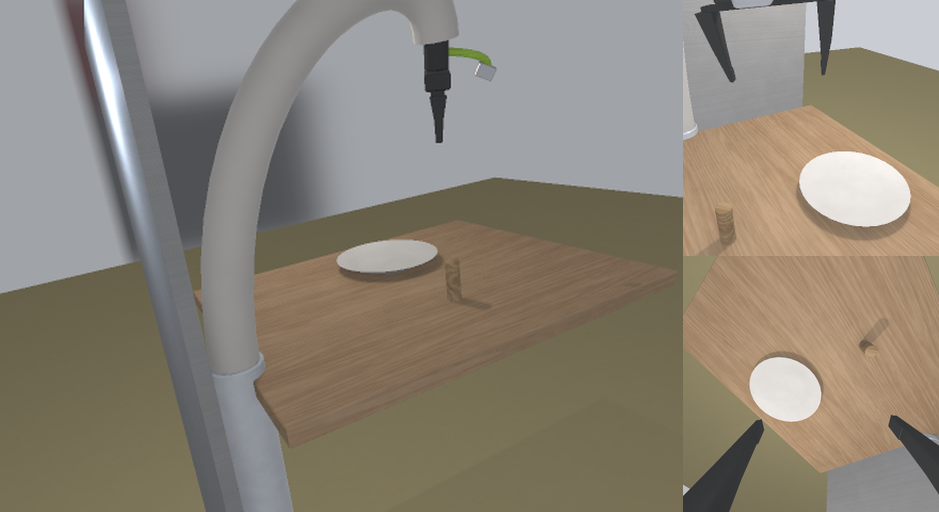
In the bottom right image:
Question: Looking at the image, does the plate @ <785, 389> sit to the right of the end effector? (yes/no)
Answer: No.

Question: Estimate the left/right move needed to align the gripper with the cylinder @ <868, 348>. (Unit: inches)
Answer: Right: 4.4 inches.

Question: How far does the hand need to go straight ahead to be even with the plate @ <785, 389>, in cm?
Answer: 32.0 centimetres.

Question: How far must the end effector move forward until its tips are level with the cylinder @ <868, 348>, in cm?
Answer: 20.8 centimetres.

